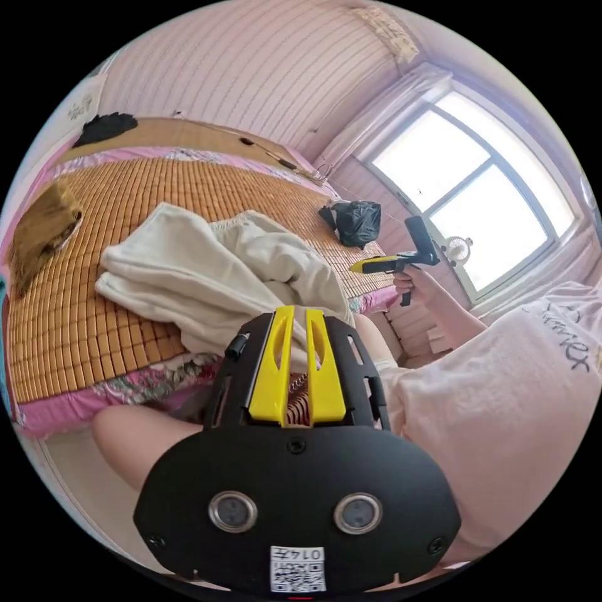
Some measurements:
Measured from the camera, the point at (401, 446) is 4.3 centimeters away.
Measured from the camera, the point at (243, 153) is 80.6 centimeters away.
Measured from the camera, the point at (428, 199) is 135.7 centimeters away.
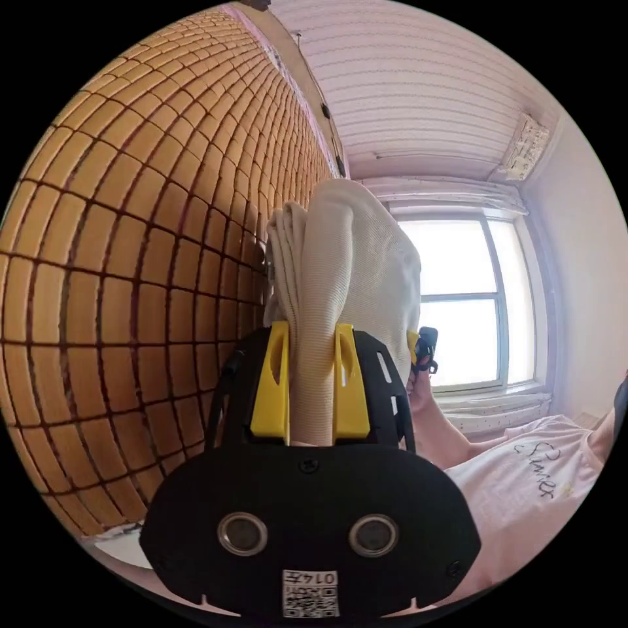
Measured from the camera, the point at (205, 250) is 12.7 centimeters away.
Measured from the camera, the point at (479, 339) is 153.3 centimeters away.
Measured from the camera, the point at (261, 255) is 20.6 centimeters away.
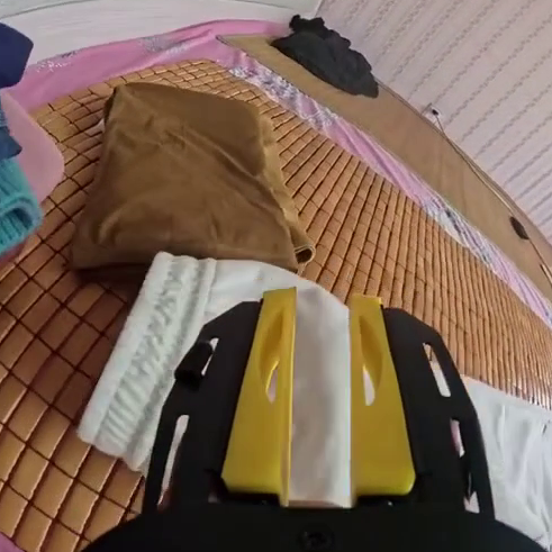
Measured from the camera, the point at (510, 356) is 53.9 centimeters away.
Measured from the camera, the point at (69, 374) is 22.8 centimeters away.
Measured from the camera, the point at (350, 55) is 110.1 centimeters away.
